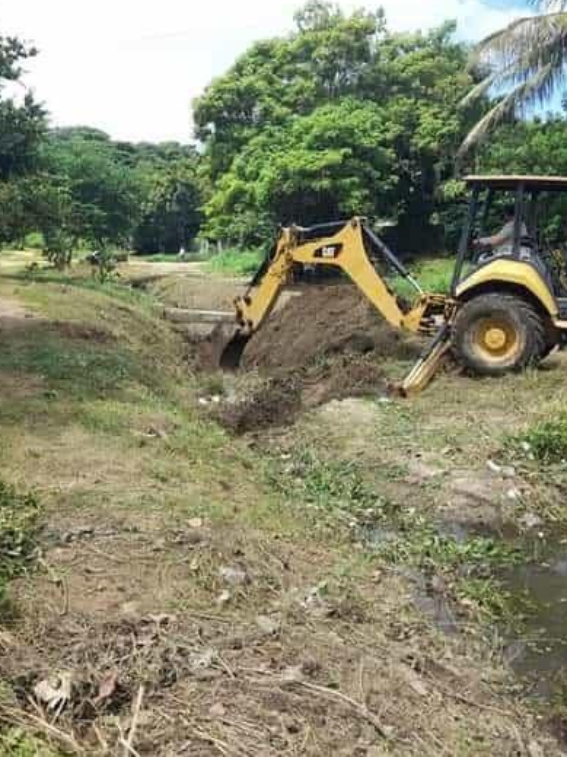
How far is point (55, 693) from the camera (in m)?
3.244
